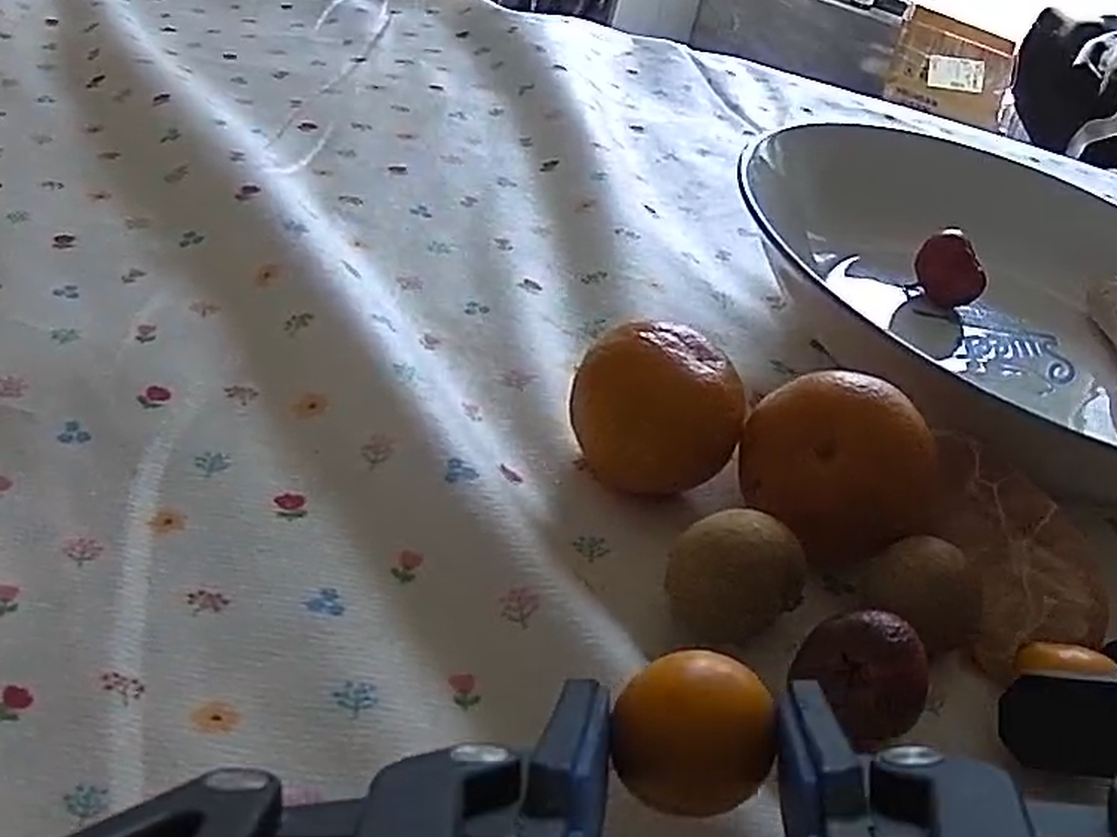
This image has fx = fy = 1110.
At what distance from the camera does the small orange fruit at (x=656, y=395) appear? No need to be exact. 24 cm.
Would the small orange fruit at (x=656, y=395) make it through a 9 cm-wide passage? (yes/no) Yes.
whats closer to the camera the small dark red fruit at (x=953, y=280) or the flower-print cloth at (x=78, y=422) The flower-print cloth.
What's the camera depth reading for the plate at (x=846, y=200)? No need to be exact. 38 cm.
